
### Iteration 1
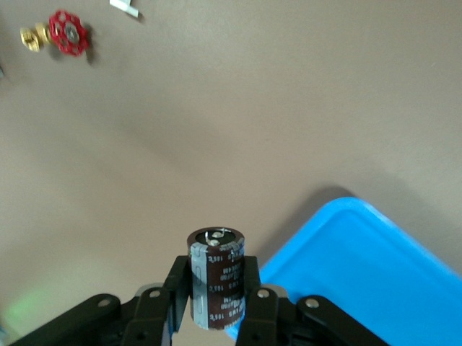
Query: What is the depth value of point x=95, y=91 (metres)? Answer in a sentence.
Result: It's about 0.389 m away.
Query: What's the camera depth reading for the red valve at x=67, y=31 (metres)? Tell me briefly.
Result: 0.342 m.
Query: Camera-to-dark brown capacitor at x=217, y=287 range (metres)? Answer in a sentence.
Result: Its depth is about 0.137 m.
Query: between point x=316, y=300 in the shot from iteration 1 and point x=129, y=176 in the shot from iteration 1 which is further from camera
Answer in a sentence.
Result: My answer is point x=129, y=176 in the shot from iteration 1.
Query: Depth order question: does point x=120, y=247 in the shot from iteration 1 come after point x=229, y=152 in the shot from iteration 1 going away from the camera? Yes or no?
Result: yes

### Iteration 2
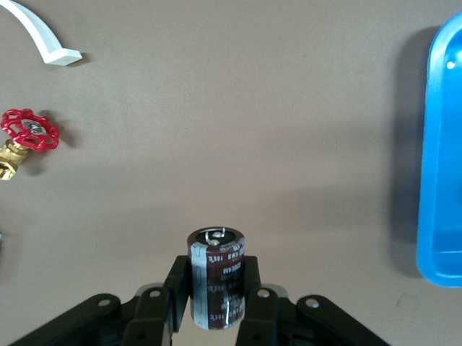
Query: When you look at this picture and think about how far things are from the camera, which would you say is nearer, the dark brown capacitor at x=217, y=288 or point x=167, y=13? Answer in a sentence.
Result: Pretty sure it's the dark brown capacitor at x=217, y=288.
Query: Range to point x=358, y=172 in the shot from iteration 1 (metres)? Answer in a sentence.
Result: I'd estimate 0.340 m.

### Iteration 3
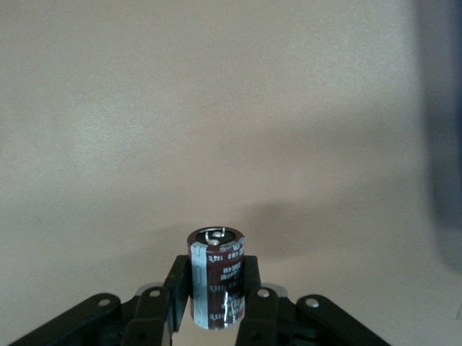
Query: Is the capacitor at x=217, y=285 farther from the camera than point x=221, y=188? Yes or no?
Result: no
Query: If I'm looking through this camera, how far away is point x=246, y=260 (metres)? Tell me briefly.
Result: 0.154 m.
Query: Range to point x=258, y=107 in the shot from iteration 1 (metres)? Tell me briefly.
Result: Close to 0.348 m.
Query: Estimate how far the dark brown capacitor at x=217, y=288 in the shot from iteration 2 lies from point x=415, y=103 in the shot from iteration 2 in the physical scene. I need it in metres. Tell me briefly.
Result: Roughly 0.271 m.
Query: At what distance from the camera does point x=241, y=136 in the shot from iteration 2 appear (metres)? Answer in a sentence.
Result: The camera is 0.296 m from point x=241, y=136 in the shot from iteration 2.
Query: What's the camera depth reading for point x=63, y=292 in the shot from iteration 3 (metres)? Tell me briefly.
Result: Somewhere near 0.239 m.
